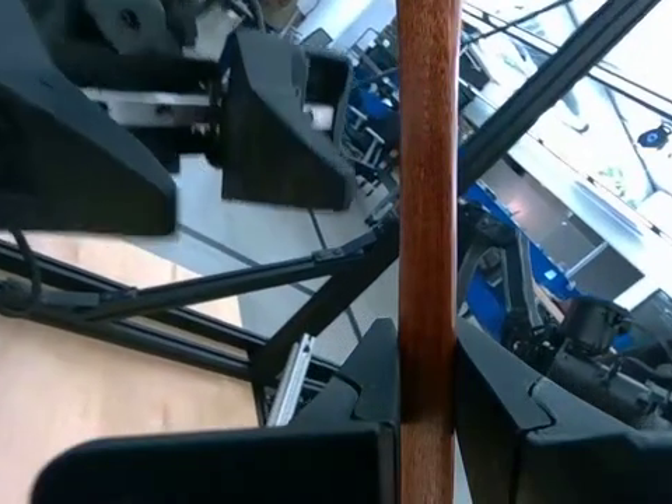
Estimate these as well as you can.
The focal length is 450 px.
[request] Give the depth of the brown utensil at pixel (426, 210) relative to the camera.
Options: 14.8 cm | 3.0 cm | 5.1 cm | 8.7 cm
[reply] 8.7 cm
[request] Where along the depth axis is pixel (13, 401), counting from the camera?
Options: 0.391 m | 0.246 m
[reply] 0.391 m
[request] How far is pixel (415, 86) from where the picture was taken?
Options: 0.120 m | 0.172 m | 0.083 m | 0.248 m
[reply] 0.083 m
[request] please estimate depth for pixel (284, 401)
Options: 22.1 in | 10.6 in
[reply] 22.1 in
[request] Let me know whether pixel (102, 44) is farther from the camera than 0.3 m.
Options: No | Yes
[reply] No
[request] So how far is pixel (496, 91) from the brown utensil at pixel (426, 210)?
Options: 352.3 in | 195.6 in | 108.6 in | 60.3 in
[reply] 195.6 in
